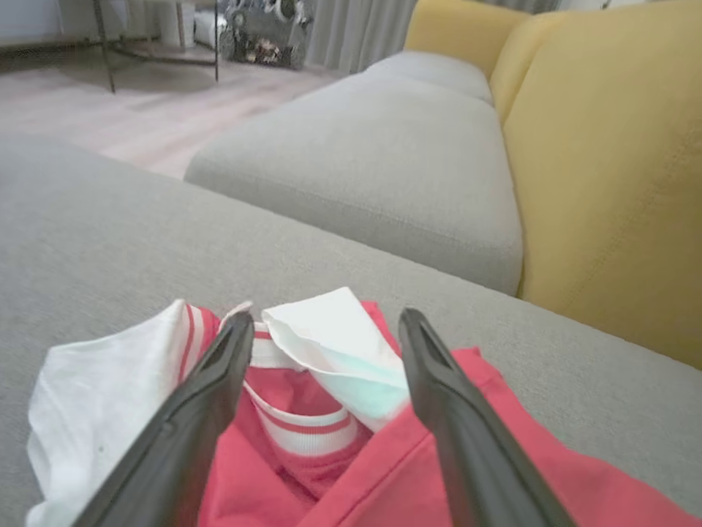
the surface at <288, 156> camera depth (centimetres)	57.9
lens-to-surface at <330, 29> distance (centimetres)	331.5
sensor-to-surface at <656, 248> distance (centimetres)	40.2
sensor-to-surface at <357, 383> distance (centimetres)	15.2
the surface at <357, 383>–the surface at <318, 112> distance (centimetres)	72.2
distance camera to the surface at <565, 294> (centimetres)	48.1
